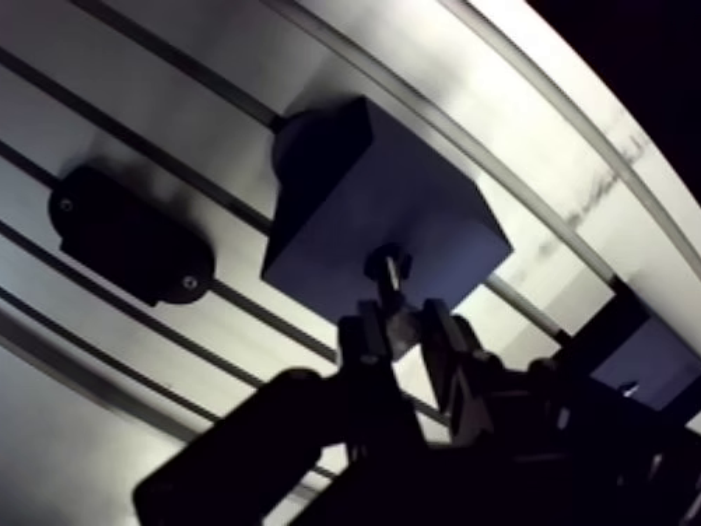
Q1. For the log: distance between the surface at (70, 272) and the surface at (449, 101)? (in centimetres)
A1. The distance is about 23.9 centimetres.

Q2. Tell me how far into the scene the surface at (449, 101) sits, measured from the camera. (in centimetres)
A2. The depth is 24.9 centimetres.

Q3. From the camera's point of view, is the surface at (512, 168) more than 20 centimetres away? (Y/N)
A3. Y

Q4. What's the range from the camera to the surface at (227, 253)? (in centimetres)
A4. Approximately 29.2 centimetres.

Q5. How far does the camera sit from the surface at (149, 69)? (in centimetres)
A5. 23.7 centimetres or so.

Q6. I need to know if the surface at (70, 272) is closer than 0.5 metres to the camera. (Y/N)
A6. Y

